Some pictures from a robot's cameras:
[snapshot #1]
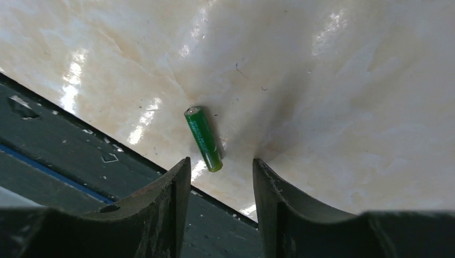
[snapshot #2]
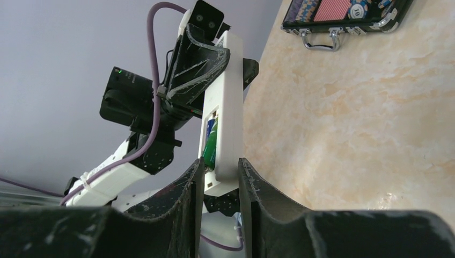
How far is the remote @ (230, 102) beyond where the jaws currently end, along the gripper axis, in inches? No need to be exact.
2

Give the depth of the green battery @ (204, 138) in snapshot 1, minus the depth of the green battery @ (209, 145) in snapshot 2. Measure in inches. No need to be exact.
-1

